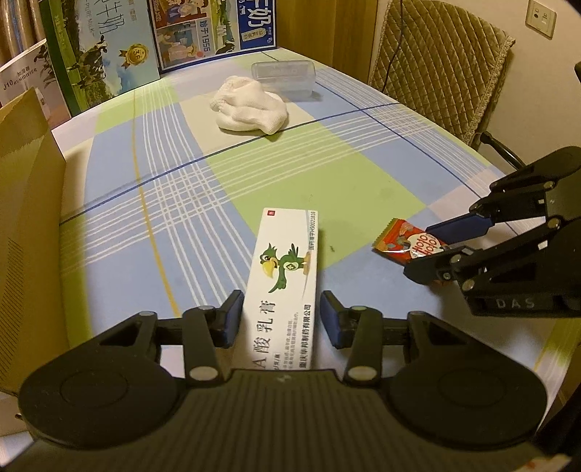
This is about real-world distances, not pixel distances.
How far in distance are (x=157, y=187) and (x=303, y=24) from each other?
690 mm

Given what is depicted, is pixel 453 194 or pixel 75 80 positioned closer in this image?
pixel 453 194

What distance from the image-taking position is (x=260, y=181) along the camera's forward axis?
0.25 m

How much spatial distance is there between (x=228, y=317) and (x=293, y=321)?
0.04 m

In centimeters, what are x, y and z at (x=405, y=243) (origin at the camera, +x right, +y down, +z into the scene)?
(8.6, 0.9, 17.9)

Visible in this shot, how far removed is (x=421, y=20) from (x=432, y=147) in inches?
23.99

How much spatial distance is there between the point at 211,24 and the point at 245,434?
2.086 ft

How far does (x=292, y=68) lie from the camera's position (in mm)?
313

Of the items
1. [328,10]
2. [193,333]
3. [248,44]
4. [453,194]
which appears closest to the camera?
[193,333]

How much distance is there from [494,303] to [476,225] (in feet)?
0.30

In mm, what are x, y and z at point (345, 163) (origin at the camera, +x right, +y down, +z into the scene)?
(61, -67, 262)

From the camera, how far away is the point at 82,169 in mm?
269

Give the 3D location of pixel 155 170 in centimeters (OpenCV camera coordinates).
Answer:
(-13.7, -6.4, 26.0)

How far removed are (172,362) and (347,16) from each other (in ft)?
3.19

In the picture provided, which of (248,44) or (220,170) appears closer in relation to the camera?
(220,170)

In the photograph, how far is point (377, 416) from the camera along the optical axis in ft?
0.15

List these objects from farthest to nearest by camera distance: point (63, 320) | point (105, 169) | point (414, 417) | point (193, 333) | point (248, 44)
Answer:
1. point (248, 44)
2. point (105, 169)
3. point (63, 320)
4. point (193, 333)
5. point (414, 417)

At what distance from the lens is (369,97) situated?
37.1cm

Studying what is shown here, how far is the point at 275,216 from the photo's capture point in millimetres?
176

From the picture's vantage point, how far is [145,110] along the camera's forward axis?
35.6 cm

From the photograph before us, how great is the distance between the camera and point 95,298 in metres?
0.17

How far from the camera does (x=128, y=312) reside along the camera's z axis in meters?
0.16

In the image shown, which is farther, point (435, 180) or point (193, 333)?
point (435, 180)
